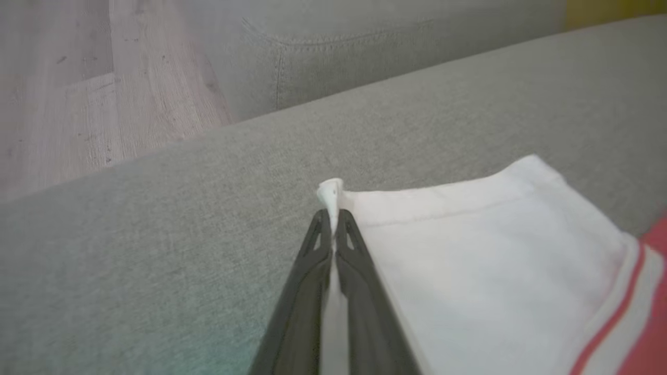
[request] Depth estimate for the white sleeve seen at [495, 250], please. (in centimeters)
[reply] Somewhere near 11.8cm.
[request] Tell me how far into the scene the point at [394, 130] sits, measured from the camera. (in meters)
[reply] 0.161m from the camera.
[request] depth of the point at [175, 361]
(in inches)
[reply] Estimated at 3.8in.
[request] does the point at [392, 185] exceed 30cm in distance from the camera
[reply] no
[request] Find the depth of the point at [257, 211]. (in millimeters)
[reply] Estimated at 131mm.
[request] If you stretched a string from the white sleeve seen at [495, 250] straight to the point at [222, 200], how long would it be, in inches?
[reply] Approximately 5.4in.
